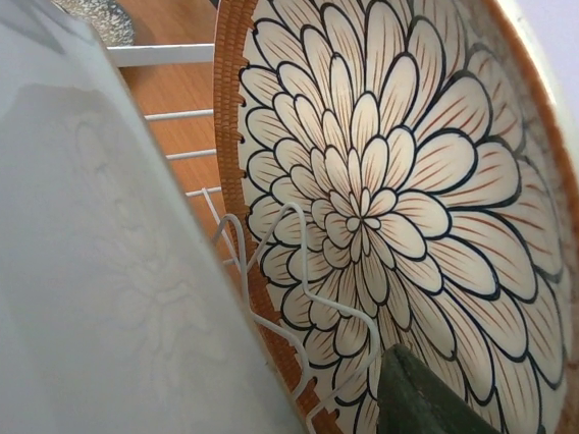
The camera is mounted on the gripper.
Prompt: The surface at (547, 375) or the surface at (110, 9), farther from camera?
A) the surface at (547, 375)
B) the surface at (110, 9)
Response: B) the surface at (110, 9)

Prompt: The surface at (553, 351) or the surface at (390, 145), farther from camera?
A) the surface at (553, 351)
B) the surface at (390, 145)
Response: B) the surface at (390, 145)

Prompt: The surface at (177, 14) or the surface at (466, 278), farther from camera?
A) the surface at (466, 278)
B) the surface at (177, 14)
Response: B) the surface at (177, 14)

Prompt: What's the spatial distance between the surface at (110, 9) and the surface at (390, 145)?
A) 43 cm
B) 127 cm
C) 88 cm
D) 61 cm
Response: A) 43 cm

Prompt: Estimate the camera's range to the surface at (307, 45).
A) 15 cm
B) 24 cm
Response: A) 15 cm

